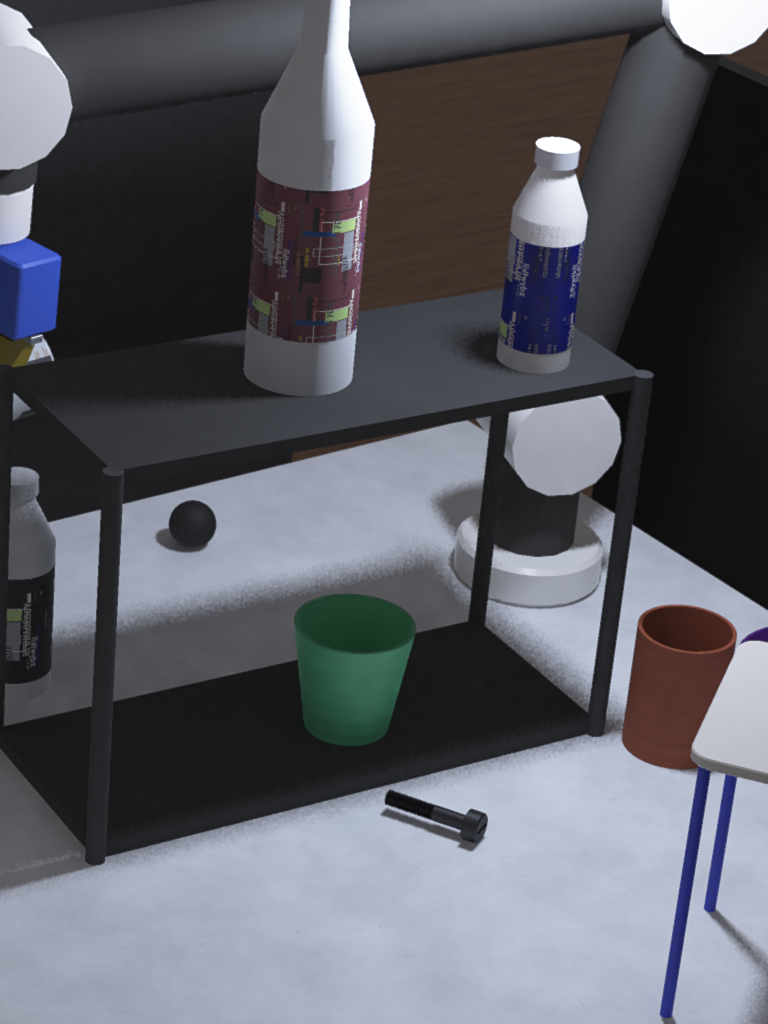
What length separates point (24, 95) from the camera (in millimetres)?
2044

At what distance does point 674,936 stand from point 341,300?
480 mm

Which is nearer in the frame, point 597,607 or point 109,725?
point 109,725

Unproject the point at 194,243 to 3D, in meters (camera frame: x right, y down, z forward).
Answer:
(-0.181, -0.256, 2.771)

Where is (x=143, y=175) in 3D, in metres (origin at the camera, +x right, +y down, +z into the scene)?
(-0.224, -0.313, 2.701)

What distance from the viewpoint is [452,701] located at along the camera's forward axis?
2211 mm

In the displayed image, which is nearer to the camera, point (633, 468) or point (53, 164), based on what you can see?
point (633, 468)

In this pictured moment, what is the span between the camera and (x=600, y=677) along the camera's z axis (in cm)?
218.0

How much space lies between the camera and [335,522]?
2483 mm

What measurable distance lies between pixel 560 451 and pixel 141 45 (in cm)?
49.0

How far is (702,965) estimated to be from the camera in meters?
1.952

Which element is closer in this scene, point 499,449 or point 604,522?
point 499,449

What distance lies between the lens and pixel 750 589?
8.846 feet

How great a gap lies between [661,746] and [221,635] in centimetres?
36.7

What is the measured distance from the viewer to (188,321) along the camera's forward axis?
2.807 meters

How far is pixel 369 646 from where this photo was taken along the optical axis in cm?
217.7

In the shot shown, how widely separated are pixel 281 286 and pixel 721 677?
1.514ft
